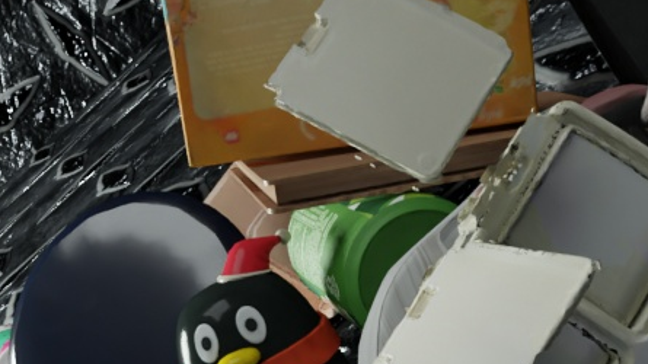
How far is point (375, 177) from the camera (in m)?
0.766
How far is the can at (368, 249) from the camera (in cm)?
76.3
